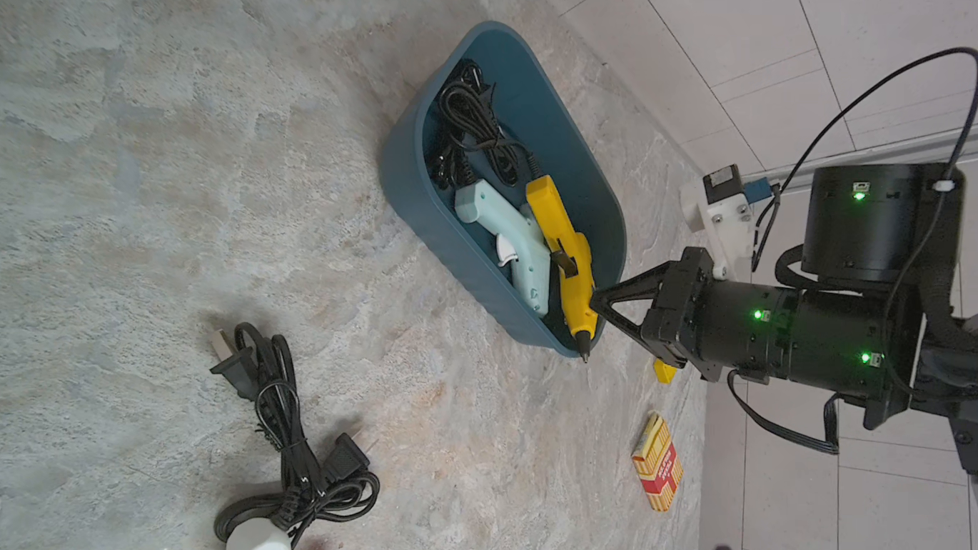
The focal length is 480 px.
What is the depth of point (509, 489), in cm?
43.4
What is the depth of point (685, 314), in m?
0.346
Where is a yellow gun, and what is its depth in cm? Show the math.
Position in the image: (566, 243)
Edges: (543, 176), (593, 335)
Apparent size = sqrt((593 - 543)**2 + (335 - 176)**2) = 167 px
Real size ~ 14.0 cm
Depth = focal length * real size / apparent size = 480 * 14.0 / 167 = 40.2 cm
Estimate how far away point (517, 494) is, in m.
0.442
